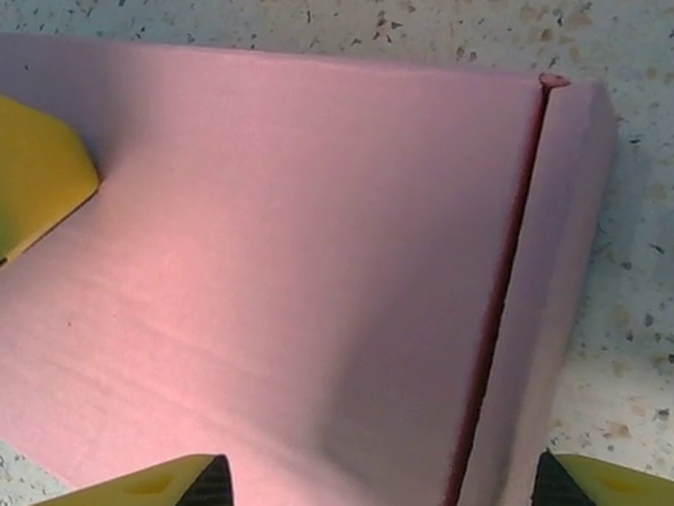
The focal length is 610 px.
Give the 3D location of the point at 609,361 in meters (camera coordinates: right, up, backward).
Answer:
(0.054, -0.022, -0.117)

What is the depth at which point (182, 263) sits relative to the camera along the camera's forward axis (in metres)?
0.122

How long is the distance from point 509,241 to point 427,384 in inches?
1.01

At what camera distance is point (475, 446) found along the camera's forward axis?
9.0cm

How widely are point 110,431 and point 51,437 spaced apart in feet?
0.071

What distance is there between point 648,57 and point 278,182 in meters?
0.075

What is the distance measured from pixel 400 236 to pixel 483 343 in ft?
0.069

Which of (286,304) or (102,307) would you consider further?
(102,307)

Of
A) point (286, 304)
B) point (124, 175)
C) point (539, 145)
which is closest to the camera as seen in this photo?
point (539, 145)

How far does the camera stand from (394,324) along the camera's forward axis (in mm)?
96

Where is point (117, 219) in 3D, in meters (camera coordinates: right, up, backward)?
(-0.047, 0.007, -0.132)

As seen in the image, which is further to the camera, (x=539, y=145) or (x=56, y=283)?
(x=56, y=283)

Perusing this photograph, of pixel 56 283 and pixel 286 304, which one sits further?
pixel 56 283

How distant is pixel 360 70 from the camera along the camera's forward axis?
0.327ft

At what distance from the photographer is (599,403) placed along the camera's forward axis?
0.387 feet

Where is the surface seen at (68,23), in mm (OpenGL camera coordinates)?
(-91, 78, -210)

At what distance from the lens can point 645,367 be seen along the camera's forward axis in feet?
0.372

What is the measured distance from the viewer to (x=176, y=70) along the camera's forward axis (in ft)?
0.402

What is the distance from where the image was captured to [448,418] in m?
0.091

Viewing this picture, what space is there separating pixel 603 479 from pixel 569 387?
0.047 metres

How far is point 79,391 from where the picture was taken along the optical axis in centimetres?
14.0

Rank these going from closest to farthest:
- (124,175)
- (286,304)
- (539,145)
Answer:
(539,145), (286,304), (124,175)

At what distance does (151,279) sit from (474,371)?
0.071m
